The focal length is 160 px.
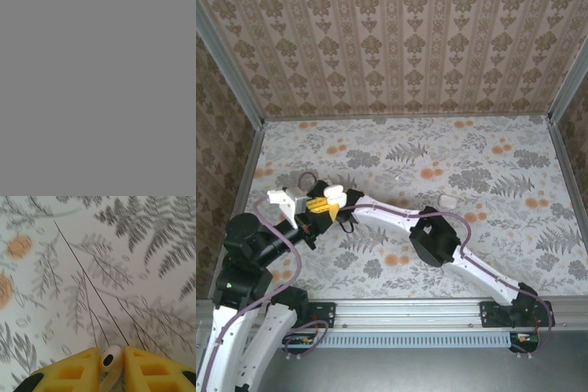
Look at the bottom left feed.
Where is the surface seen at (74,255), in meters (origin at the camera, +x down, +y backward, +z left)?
(-0.028, -0.116, 0.017)

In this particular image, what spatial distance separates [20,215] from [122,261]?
97 mm

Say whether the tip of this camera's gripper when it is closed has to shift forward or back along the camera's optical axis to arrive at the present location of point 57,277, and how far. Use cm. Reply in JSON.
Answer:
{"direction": "forward", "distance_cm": 2.3}

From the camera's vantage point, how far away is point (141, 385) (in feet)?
0.18

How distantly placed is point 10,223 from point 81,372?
0.13 metres

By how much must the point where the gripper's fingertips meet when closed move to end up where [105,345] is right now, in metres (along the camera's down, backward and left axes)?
(-0.004, -0.006, 0.004)

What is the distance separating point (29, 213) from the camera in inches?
5.27

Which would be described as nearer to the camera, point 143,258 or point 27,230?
point 143,258

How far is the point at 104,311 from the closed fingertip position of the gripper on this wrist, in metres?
0.03

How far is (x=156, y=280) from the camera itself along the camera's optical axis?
97mm

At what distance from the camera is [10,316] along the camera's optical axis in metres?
0.12

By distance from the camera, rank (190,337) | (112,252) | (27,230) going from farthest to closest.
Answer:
(27,230)
(112,252)
(190,337)

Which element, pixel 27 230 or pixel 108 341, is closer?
pixel 108 341

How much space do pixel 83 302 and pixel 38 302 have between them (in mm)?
34

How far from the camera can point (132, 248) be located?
105 mm

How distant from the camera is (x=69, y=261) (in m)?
0.12

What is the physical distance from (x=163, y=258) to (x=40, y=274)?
0.285ft

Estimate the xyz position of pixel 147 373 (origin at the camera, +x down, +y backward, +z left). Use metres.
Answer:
(0.036, -0.071, -0.023)

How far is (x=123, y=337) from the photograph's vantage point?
97 mm

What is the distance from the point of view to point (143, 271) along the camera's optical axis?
3.95 inches

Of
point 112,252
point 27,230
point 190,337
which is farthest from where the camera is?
point 27,230

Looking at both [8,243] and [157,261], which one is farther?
[8,243]

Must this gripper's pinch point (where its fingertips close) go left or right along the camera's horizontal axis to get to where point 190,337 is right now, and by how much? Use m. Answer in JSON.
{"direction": "right", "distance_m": 0.044}

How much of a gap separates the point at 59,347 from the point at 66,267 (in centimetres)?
5.5

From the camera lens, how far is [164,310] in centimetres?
9.3

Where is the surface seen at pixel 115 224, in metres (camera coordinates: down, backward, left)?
(-0.049, -0.111, -0.012)

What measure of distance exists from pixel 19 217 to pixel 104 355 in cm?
12.9
